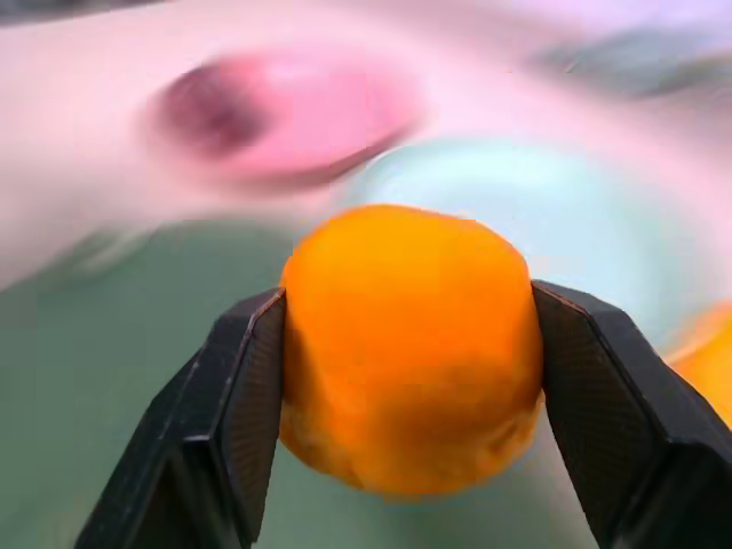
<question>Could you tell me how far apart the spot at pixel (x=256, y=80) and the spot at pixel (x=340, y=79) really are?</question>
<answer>7.5 centimeters.</answer>
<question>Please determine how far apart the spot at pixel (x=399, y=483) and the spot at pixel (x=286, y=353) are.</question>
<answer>3.2 centimeters.</answer>
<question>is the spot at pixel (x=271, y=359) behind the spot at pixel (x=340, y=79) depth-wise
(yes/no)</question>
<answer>No.</answer>
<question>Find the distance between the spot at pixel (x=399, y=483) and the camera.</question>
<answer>8.4 centimeters.</answer>
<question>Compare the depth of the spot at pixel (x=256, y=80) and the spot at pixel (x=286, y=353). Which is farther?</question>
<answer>The spot at pixel (x=256, y=80).</answer>
